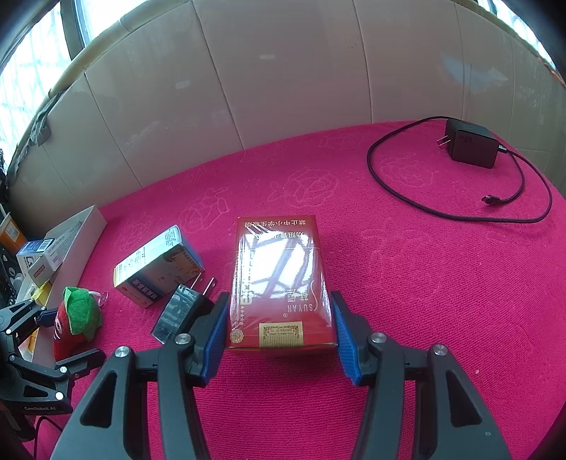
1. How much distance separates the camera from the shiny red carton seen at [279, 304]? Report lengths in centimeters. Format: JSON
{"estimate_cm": 10.3}
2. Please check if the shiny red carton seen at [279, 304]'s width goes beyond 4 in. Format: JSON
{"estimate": false}
